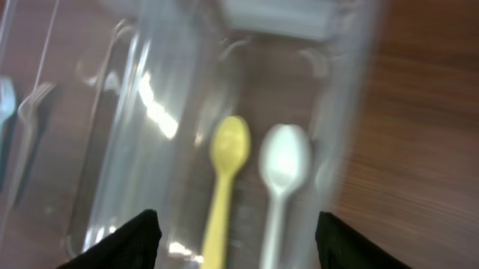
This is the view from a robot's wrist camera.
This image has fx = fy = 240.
Question: Give the lateral move that would center the gripper on the yellow handle. Round it.
Answer: Left: 2 centimetres.

Question: Are the gripper and the yellow spoon aligned to within 5 centimetres?
Answer: Yes.

Question: The yellow handle relative to the end effector axis, up/down, as seen from the wrist camera? Round it.
Answer: Down: 11 centimetres.

